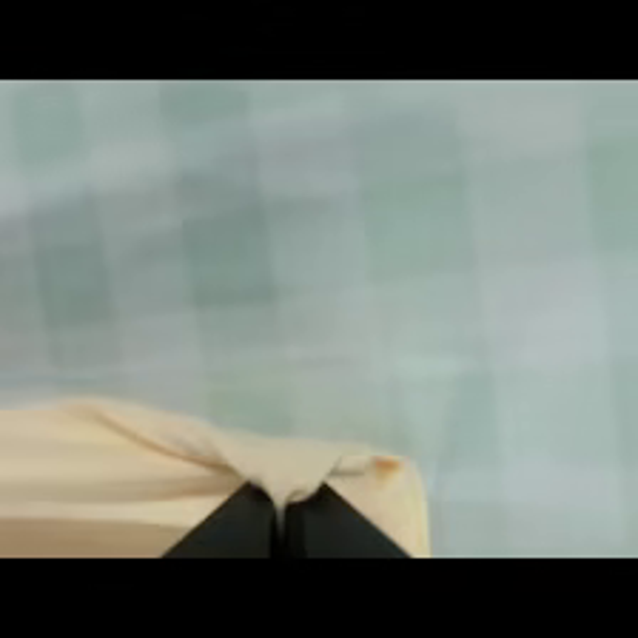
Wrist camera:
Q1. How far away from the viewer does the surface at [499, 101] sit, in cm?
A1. 24 cm

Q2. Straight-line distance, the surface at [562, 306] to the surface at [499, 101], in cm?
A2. 8 cm

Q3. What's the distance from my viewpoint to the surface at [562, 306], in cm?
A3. 24 cm

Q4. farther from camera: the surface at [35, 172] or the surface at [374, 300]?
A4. the surface at [35, 172]

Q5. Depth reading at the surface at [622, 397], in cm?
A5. 23 cm

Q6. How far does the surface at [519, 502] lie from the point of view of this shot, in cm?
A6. 25 cm

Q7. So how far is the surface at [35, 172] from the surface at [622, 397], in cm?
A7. 27 cm

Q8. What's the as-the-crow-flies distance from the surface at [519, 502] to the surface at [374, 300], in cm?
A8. 9 cm

